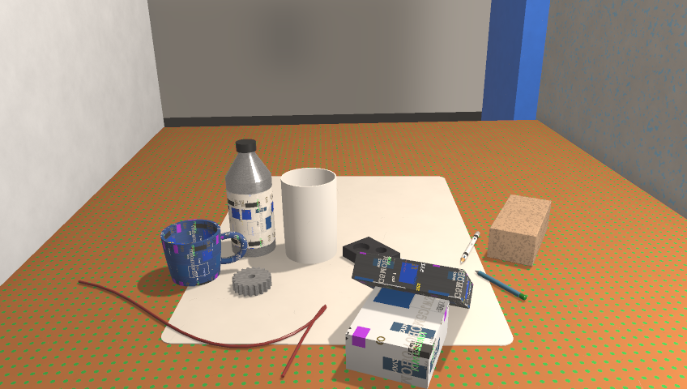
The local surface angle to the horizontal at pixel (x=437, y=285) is 53 deg.
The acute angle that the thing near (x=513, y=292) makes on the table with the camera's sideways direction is 56 deg.
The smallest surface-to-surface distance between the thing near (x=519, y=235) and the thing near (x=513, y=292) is 5.6 centimeters.
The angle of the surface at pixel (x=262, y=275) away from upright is 89 deg.
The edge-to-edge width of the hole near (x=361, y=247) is 2.6 centimeters.
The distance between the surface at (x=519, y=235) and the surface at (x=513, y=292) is 10.3 centimeters.
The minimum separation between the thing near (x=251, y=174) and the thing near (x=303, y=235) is 1.8 centimeters.
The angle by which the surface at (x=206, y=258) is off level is 85 deg.
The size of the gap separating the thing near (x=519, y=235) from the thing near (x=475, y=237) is 2.6 centimeters.
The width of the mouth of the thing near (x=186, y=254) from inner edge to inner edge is 7.5 centimeters.
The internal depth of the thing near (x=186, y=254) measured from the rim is 6.7 centimeters.
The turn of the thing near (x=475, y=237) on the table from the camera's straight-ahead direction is 26 deg.
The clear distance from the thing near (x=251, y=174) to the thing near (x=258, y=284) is 5.8 centimeters.
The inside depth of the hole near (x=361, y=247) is 0.8 centimeters.
